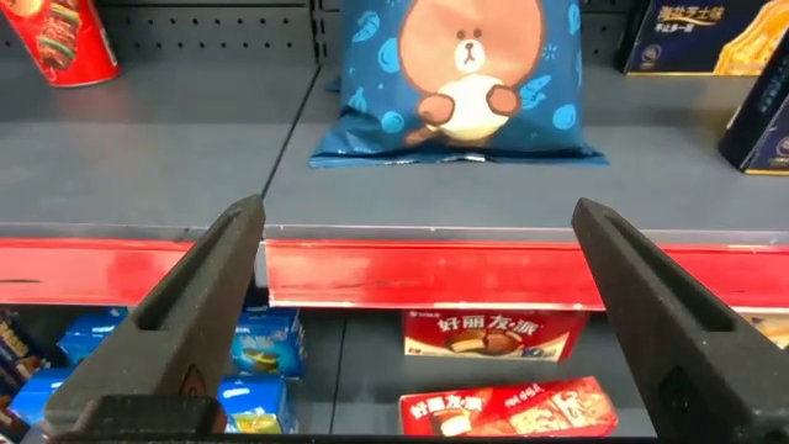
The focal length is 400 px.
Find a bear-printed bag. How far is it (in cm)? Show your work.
Location: (456, 74)
Edges: (338, 83), (582, 80)
Apparent size = sqrt((582 - 338)^2 + (83 - 80)^2) = 244 px
True size ≈ 15.8 cm
Depth = focal length * true size / apparent size = 400 * 15.8 / 244 = 25.9 cm
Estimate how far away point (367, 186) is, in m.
0.26
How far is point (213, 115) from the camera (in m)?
0.35
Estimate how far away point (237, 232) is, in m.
0.10
